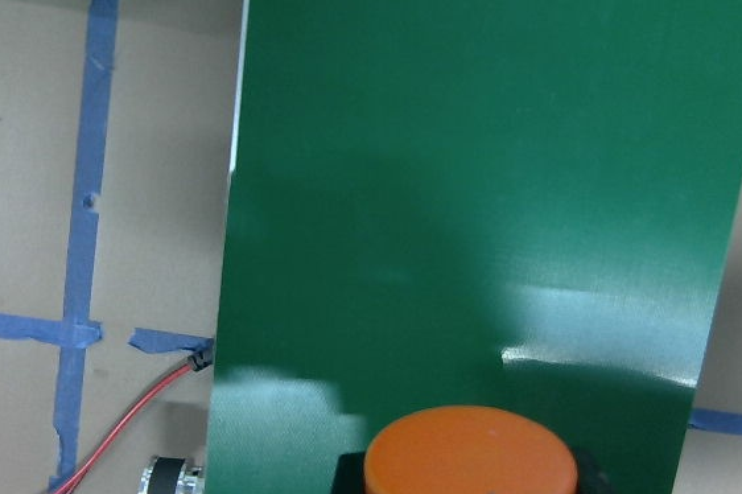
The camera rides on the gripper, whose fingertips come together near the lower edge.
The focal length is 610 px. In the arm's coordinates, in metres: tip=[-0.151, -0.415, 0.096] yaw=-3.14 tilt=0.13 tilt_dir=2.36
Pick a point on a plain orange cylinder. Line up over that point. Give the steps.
Plain orange cylinder: at (470, 482)
Where the gripper would land: (447, 440)
Gap right in the image ≈ -0.003 m
Gap up in the image ≈ 0.019 m, ignoring height (the point only appears below the landing spot because of the viewpoint)
Image right, in the arm's axes = (cos(yaw), sin(yaw)) = (cos(-3.14), sin(-3.14)) = (-1.000, -0.002)
Image up, in the arm's axes = (-sin(yaw), cos(yaw)) = (0.002, -1.000)
Move = gap right * image right + gap up * image up = -0.003 * (-1.000, -0.002) + 0.019 * (0.002, -1.000) = (0.003, -0.019) m
Target = tip + move = (-0.151, -0.415) + (0.003, -0.019) = (-0.148, -0.434) m
Distance to move = sqrt(0.003^2 + (-0.019)^2) = 0.019 m
Lined up already (within 0.02 m)? 0.019 < 0.02, so yes
